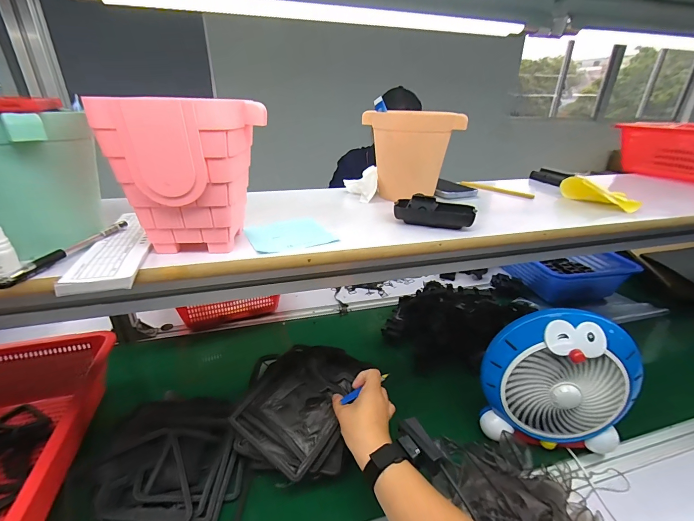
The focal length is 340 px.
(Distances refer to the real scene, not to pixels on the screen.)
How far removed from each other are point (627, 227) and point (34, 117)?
75.3 centimetres

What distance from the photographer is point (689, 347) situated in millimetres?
1128

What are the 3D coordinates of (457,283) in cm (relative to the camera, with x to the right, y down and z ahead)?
(36.2, 7.5, 109.7)

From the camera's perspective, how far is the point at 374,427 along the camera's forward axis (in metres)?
0.453

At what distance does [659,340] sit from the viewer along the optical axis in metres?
1.225

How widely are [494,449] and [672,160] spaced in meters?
0.816

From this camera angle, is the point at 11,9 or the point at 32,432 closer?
the point at 11,9

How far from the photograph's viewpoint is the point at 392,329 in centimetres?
79.9

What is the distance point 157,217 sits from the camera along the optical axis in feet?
1.149

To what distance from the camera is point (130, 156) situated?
310mm

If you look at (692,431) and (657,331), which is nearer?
(692,431)

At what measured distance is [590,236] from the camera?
539mm

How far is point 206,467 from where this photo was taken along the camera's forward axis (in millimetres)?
520

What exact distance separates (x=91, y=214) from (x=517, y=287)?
3.299 ft

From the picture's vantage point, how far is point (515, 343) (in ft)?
1.744

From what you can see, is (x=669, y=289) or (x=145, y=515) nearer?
(x=145, y=515)

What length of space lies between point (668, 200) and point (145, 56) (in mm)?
1726

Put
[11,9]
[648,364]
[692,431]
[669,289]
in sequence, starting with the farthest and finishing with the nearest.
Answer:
[648,364], [669,289], [692,431], [11,9]

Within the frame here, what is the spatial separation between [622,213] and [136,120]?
2.261ft

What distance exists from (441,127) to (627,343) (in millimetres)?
442

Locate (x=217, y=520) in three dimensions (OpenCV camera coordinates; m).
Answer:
(-0.180, 0.361, 0.466)

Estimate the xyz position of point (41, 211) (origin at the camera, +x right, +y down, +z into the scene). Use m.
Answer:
(-0.315, -0.051, 0.347)

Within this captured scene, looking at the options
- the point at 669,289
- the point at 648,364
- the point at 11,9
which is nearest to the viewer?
the point at 11,9
